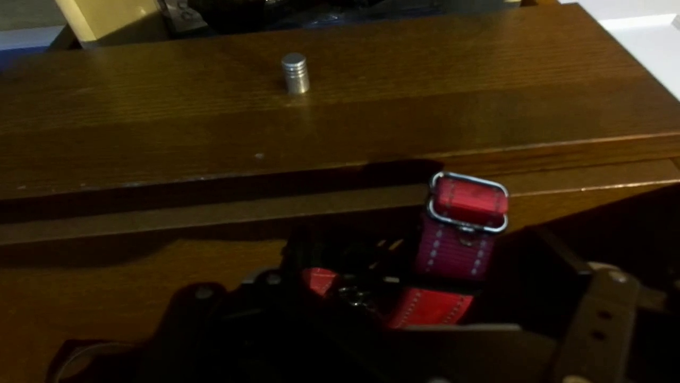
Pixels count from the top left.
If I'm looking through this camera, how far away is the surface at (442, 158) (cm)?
Approx. 16.4 centimetres.
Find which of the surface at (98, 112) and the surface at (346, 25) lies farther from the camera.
The surface at (346, 25).
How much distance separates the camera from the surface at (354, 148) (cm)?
Approx. 16.9 centimetres.
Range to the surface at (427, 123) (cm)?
Approx. 17.7 centimetres.
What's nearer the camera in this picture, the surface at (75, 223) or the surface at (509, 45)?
The surface at (75, 223).
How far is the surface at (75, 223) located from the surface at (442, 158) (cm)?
Approx. 16.3 centimetres.
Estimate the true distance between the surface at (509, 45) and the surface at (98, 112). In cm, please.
Approx. 22.1 centimetres.
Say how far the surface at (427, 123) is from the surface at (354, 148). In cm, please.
Approx. 3.7 centimetres.
